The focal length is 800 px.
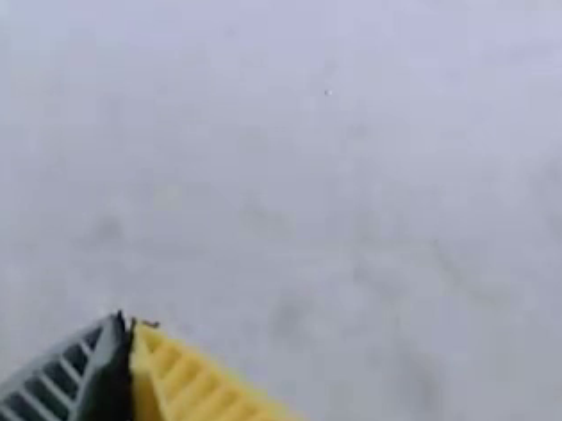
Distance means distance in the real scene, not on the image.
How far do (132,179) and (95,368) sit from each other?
12.7cm

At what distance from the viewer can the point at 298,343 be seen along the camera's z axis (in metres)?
0.20

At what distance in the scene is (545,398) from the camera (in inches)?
7.47

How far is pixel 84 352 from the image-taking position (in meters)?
0.12

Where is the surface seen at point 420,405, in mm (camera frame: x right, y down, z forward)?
(32, 45, 190)

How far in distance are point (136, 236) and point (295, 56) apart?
80 millimetres

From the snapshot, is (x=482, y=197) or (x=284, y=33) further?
(x=284, y=33)

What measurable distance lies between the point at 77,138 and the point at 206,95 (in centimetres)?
4.3

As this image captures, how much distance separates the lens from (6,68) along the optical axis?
0.27 metres

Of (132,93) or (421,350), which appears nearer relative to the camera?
(421,350)

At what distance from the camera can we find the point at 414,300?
0.21m

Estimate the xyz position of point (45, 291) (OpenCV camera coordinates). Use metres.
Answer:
(-0.065, 0.022, 0.216)

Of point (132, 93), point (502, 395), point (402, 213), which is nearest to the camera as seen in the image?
point (502, 395)

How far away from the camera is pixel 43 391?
0.11 metres

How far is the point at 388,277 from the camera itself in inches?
8.29

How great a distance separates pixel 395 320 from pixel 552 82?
8.9 centimetres

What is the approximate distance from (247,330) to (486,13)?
12.9 centimetres

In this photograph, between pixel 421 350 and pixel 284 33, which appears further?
pixel 284 33

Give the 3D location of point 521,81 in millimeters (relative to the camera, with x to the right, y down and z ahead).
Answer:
(69, -37, 244)

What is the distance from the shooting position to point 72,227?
0.23 meters

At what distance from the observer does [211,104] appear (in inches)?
9.84

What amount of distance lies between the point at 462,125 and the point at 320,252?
0.06 metres

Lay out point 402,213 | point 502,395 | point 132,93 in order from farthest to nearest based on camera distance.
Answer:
point 132,93 → point 402,213 → point 502,395
